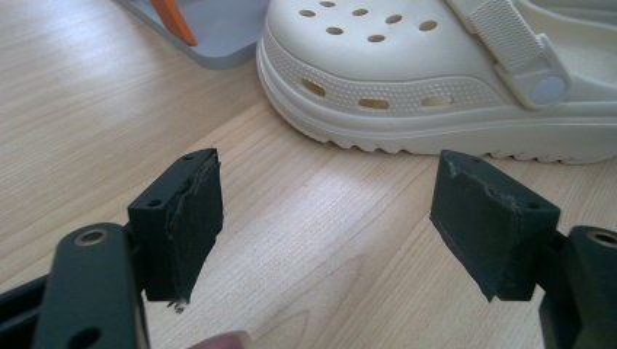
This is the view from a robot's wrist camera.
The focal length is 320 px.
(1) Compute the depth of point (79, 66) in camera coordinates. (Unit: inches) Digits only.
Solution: 10.1
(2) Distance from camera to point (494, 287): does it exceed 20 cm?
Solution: No
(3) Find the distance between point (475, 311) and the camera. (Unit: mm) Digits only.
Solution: 153
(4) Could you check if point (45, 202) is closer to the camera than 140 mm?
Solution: No
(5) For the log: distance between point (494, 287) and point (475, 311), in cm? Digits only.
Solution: 9.0
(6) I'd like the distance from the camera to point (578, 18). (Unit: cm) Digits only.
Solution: 21.8
